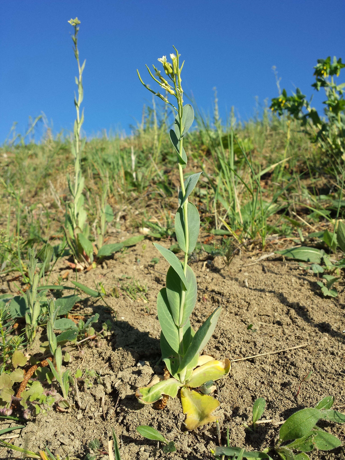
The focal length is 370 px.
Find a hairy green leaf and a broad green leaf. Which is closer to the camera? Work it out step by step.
Hairy green leaf: pixel (302, 254), depth ≈ 43.7 cm
Broad green leaf: pixel (200, 339), depth ≈ 24.4 cm
Compare the depths: 24.4 < 43.7
Closer: broad green leaf
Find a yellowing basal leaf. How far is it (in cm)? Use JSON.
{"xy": [157, 391], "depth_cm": 25.4}
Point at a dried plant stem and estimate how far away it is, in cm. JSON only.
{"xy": [269, 353], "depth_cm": 29.7}
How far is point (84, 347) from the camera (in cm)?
32.2
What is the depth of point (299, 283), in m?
0.387
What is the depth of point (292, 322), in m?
0.333
